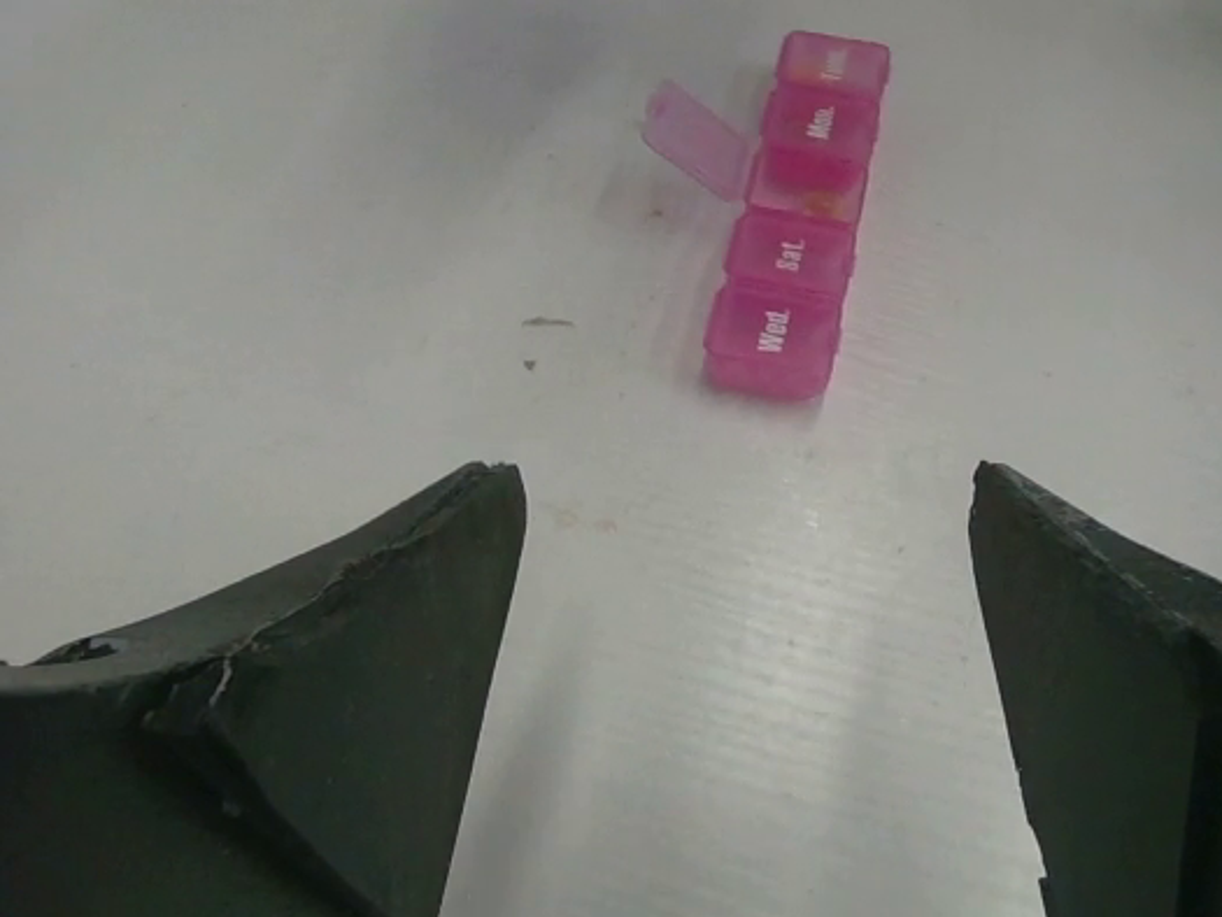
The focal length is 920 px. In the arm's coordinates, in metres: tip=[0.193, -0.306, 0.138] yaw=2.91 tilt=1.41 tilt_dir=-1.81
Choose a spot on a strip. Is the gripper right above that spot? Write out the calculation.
Strip: at (794, 252)
Where the gripper would land: (743, 659)
Error right in the picture ≈ 0.015 m
Error up in the picture ≈ 0.120 m
Picture right, in the arm's axes = (cos(yaw), sin(yaw)) = (cos(2.91), sin(2.91)) = (-0.973, 0.230)
Picture up, in the arm's axes = (-sin(yaw), cos(yaw)) = (-0.230, -0.973)
Move = error right × picture right + error up × picture up = 0.015 × (-0.973, 0.230) + 0.120 × (-0.230, -0.973) = (-0.042, -0.113) m
New position = tip + move = (0.193, -0.306) + (-0.042, -0.113) = (0.151, -0.419) m
Distance to move = √((-0.042)² + (-0.113)²) = 0.121 m
Lined up (within 0.02 m)? 0.121 ≥ 0.02, so no
